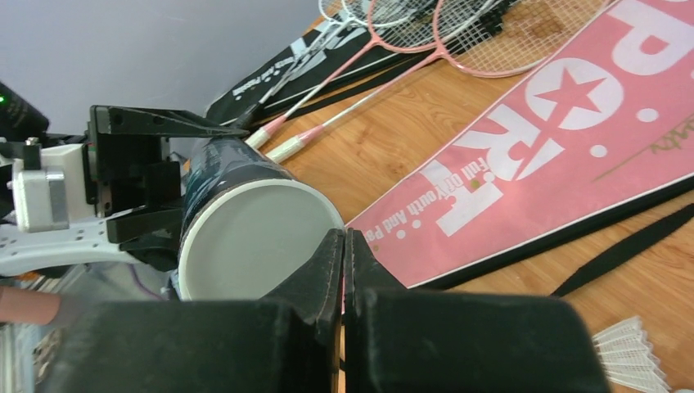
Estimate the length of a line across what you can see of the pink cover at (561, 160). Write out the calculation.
True size ≈ 18.6 cm
Endpoints: (506, 95), (602, 210)
Apparent size = √((602 − 506)² + (210 − 95)²) = 150 px
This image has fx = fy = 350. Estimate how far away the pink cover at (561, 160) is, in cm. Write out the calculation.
Distance from the camera = focal length × true size / apparent size = 350 × 18.6 / 150 = 43.4 cm
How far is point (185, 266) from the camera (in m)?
0.14
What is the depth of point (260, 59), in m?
0.78
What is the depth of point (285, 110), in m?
0.67
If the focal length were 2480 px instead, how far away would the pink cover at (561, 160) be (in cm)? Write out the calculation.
Distance from the camera = focal length × true size / apparent size = 2480 × 18.6 / 150 = 307.5 cm
